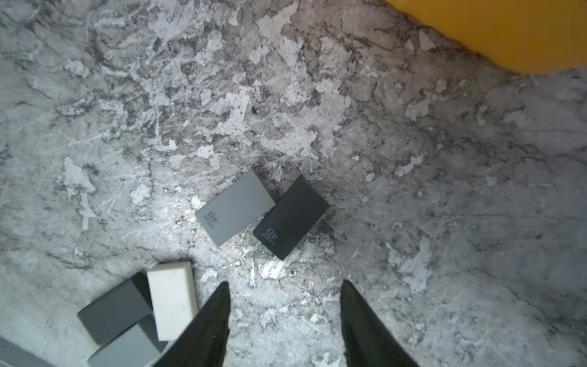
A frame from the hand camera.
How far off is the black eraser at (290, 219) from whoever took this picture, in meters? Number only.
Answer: 0.126
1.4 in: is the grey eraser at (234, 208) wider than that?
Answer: No
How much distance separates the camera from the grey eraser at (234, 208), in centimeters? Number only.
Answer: 12.6
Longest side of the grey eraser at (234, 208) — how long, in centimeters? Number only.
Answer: 4.5
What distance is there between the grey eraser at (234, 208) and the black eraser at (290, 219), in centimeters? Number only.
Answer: 3.5
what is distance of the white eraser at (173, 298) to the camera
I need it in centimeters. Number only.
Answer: 13.3
